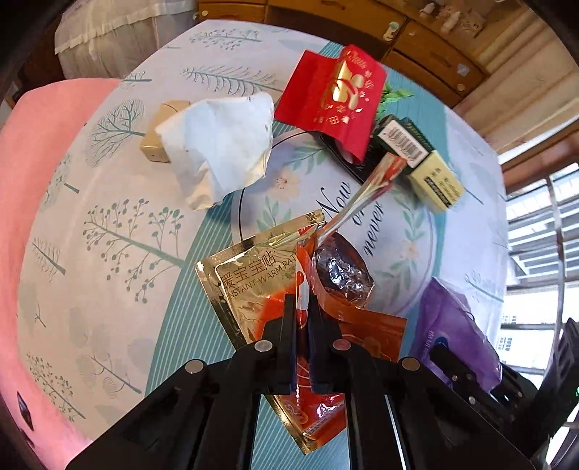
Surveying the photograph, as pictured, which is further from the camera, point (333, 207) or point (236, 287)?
point (333, 207)

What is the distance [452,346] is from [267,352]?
15.2 cm

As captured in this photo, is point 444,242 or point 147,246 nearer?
point 147,246

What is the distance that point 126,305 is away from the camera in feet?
0.459

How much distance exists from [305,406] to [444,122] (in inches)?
15.70

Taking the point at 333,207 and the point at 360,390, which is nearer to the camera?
the point at 360,390

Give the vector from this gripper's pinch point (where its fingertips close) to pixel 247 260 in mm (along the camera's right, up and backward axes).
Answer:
(-32, 27, -4)

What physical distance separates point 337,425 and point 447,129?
388mm

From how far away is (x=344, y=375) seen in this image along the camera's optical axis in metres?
0.067

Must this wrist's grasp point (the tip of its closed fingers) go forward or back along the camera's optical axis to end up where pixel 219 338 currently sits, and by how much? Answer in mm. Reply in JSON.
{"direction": "forward", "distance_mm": 22}

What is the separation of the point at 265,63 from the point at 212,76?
7.0 centimetres

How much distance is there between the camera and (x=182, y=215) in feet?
0.533

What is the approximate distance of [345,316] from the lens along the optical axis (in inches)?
4.49

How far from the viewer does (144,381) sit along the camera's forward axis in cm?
13.0

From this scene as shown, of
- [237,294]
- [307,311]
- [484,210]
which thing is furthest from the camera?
[484,210]

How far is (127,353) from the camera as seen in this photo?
132 mm

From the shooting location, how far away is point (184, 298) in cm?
15.2

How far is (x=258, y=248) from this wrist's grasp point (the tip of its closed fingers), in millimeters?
43

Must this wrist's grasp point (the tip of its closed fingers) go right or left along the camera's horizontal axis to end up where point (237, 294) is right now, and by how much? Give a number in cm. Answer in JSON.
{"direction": "left", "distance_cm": 3.7}

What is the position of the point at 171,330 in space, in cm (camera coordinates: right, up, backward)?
(-10.0, -6.5, -14.5)

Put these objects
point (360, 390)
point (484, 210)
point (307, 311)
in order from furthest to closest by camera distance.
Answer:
1. point (484, 210)
2. point (307, 311)
3. point (360, 390)

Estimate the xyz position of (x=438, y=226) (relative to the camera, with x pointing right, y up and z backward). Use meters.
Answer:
(0.152, 0.024, -0.210)

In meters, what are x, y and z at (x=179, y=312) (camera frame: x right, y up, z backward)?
(-0.093, -0.050, -0.149)

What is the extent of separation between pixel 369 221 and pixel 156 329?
20.5 cm

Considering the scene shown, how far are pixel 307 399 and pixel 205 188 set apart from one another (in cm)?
14.6

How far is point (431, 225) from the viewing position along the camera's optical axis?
20.8cm

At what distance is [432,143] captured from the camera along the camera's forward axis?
0.236m
